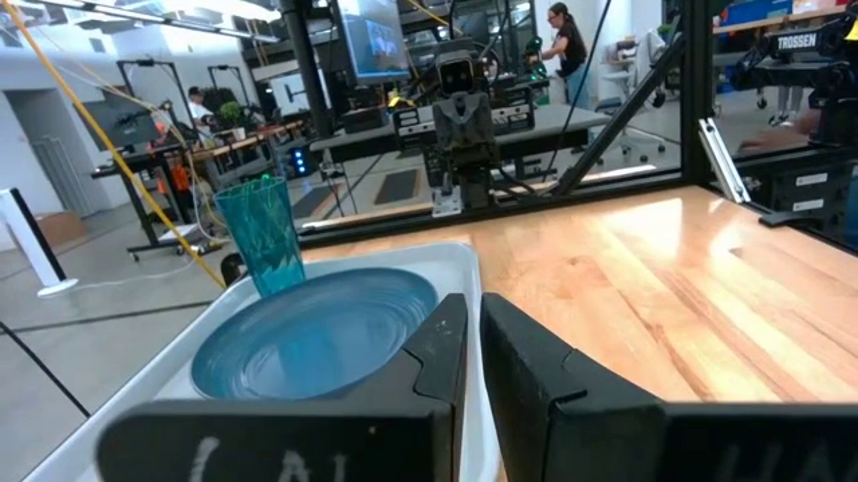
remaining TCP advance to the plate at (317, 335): 32.3 centimetres
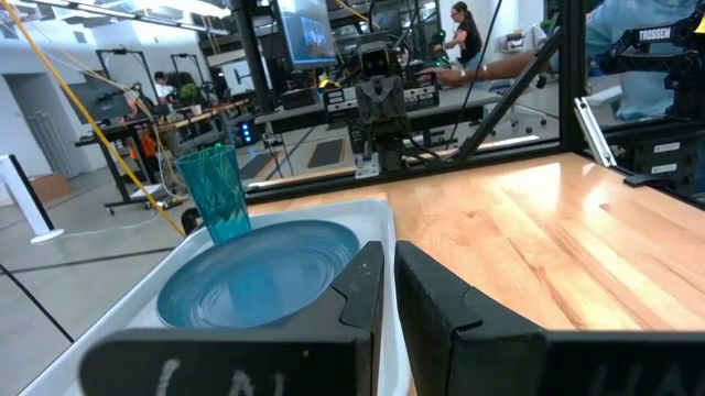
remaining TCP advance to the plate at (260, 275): 32.3 centimetres
